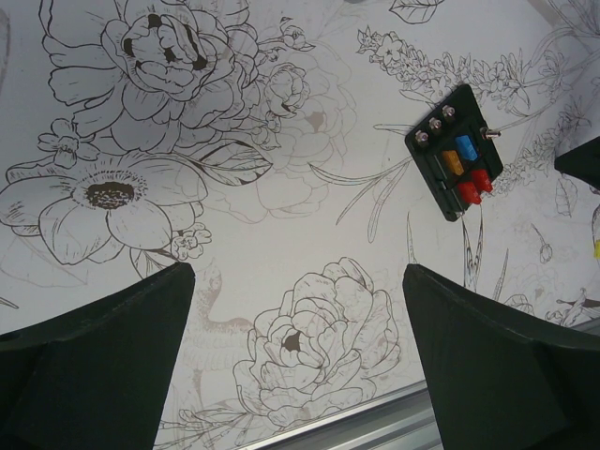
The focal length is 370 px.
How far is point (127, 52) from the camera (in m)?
0.186
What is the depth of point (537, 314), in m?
0.385
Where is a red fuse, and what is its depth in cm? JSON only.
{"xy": [467, 189], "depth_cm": 26.7}
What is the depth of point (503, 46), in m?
0.290
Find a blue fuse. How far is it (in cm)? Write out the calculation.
Position in the image: (465, 145)
Edge pixels: (460, 136), (472, 160)
Span in pixels = √((472 - 460)² + (160 - 136)²) = 27 px
Real span ≈ 2.0 cm
Distance = focal length · real span / span in pixels = 370 · 2.0 / 27 = 27.4 cm
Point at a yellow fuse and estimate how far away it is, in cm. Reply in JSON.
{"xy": [451, 157], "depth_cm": 25.3}
